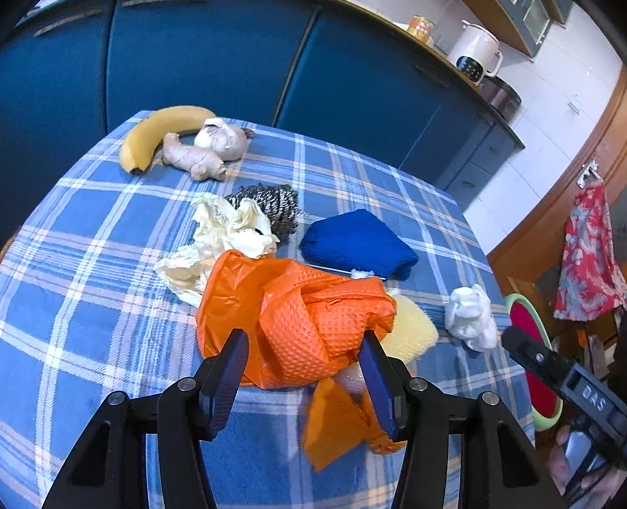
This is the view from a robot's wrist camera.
Question: what is distance of the crumpled orange plastic bag at x=294, y=317 to the camera
A. 111 mm
B. 166 mm
C. 249 mm
Answer: A.

Question: The spot at pixel x=138, y=311 is how far from the camera?
A. 122 mm
B. 14 mm
C. 29 mm
D. 59 mm
Answer: A.

Question: The spot at pixel x=246, y=411 and the spot at pixel x=130, y=203: which one is nearer to the camera?
A. the spot at pixel x=130, y=203
B. the spot at pixel x=246, y=411
Answer: B.

Question: Say how much deeper the spot at pixel x=371, y=172 sits than the spot at pixel x=208, y=226.
A. 73 mm
B. 320 mm
C. 196 mm
D. 120 mm
Answer: C.

Question: What depth does the camera see the spot at pixel x=203, y=85 at?
A. 211 mm
B. 377 mm
Answer: B.

Question: The spot at pixel x=371, y=172 and the crumpled orange plastic bag at x=294, y=317: distance?
A. 278 mm
B. 177 mm
Answer: A.

Question: I want to know how far the spot at pixel x=247, y=55 is from the camera.
A. 153 mm
B. 235 mm
C. 100 mm
D. 360 mm
Answer: D.

